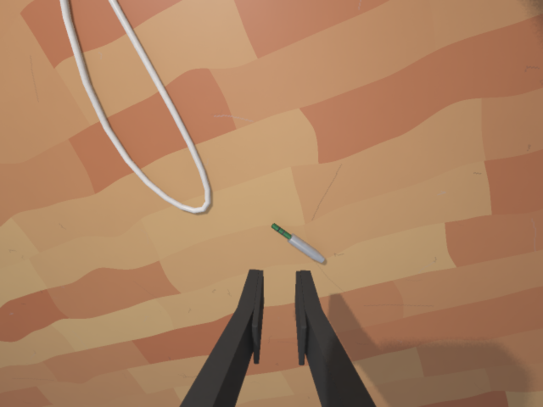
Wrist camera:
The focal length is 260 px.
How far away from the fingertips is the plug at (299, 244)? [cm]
4.1 cm

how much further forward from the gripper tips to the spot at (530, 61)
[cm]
4.1 cm

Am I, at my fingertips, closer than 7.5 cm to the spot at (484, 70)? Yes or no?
no

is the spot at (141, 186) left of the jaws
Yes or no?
yes

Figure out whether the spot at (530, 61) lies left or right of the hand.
right

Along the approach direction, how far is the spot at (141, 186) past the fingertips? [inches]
2.1 in

